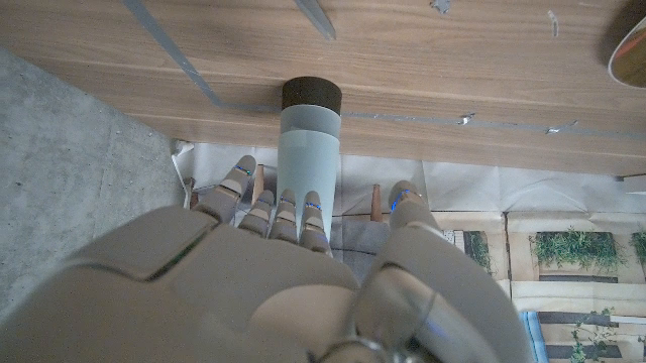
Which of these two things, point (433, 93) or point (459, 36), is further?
point (433, 93)

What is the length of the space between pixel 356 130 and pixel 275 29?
27.8cm

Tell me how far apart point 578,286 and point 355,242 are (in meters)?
0.677

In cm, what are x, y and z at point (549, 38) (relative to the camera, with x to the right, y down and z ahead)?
(21.2, -13.1, 21.1)

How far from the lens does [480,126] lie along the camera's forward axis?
1.347ft

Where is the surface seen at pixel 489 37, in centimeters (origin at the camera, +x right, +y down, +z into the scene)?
(15.8, -13.4, 21.5)

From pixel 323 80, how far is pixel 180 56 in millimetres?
180

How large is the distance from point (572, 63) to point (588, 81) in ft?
0.183

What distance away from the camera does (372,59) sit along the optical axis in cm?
25.9

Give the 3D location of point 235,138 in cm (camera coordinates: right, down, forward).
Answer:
(-23.8, -12.4, 60.0)

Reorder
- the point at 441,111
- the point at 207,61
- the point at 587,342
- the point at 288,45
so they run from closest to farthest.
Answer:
1. the point at 288,45
2. the point at 207,61
3. the point at 441,111
4. the point at 587,342

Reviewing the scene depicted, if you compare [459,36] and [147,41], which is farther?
[147,41]

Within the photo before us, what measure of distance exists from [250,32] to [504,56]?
0.268 metres

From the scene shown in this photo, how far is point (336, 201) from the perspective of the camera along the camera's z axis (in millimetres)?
681

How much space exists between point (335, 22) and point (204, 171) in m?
0.610

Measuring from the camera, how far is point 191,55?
0.904ft

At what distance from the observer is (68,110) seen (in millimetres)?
379

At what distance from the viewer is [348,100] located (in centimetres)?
35.4

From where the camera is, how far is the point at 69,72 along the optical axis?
1.084 ft

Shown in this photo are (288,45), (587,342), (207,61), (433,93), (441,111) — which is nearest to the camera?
(288,45)

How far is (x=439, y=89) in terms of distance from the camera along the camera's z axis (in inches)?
12.01

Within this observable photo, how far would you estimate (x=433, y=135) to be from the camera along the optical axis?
1.552ft
